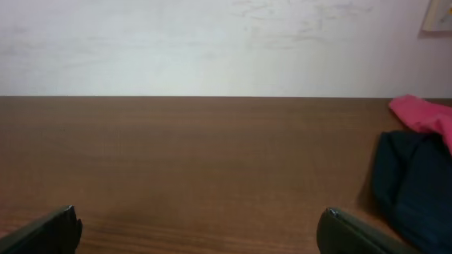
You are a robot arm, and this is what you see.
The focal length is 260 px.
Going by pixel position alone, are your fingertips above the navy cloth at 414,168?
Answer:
No.
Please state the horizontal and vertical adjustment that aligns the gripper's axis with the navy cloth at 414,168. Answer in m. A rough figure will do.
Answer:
The gripper should go 0.27 m to the right and 0.12 m down.
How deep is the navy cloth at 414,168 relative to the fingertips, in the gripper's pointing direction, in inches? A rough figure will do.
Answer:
It's 8 in.
